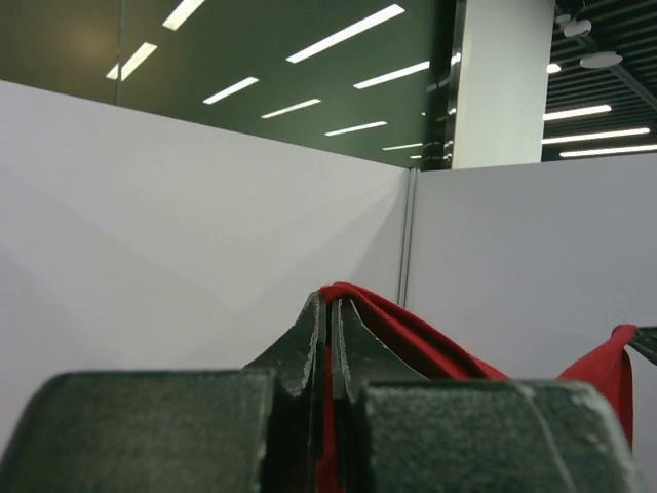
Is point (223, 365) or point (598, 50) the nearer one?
point (223, 365)
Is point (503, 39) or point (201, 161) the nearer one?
point (201, 161)
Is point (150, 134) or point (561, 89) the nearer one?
point (150, 134)
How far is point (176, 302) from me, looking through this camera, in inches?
34.0
